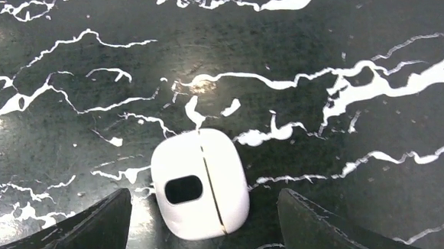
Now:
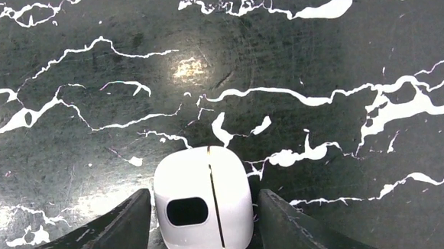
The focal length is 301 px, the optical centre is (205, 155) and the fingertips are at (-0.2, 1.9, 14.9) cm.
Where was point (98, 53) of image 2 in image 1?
[85, 44]
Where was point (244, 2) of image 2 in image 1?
out of view
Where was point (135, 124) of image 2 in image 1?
[116, 107]
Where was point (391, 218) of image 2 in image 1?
[354, 196]
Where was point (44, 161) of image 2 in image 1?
[34, 142]
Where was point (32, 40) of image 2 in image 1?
[28, 33]
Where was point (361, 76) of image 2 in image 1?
[323, 62]
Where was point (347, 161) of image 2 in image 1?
[311, 141]
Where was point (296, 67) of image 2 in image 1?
[263, 54]
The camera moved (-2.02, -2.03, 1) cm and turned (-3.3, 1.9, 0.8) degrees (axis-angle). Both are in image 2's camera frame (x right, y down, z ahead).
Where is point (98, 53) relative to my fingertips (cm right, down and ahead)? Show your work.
Match in image 1: (85, 44)
Lens distortion: small
Corrected for the turn = (85, 44) rotated by (3.3, -1.9, -0.8) degrees = (69, 24)
Shift in x = 69 - 98 = -29 px
Pixels from centre = 69 - 205 = -136 px
Depth = (focal length · move right - pixels from centre · move ahead) / shift = (301 · (-2.02) - (-136) · 1) / (-29) = (-608.02 - (-136)) / (-29) = -472.02 / (-29) = 16.3 cm
Right of the camera = (x - centre x) · depth / focal length = (98 - 205) · 16.3 / 301 = -5.8 cm
Down from the camera = (y - centre y) · depth / focal length = (53 - 155) · 16.3 / 301 = -5.5 cm
From the fingertips = (right, down, depth) - fingertips = (-5.8, -5.5, 16.3) - (-0.2, 1.9, 14.9) = (-5.6, -7.4, 1.4) cm
If I closed now, would that point be between the fingertips? no
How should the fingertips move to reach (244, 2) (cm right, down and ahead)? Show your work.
Match in image 1: out of view, so can't triangulate
Depth ≈ 14.8 cm
Right of the camera = (x - centre x) · depth / focal length = (244 - 205) · 14.8 / 301 = 1.9 cm
Down from the camera = (y - centre y) · depth / focal length = (2 - 155) · 14.8 / 301 = -7.5 cm
From the fingertips = (right, down, depth) - fingertips = (1.9, -7.5, 14.8) - (-0.2, 1.9, 14.9) = (2.1, -9.4, -0.1) cm
If I closed now, would that point be between the fingertips? no
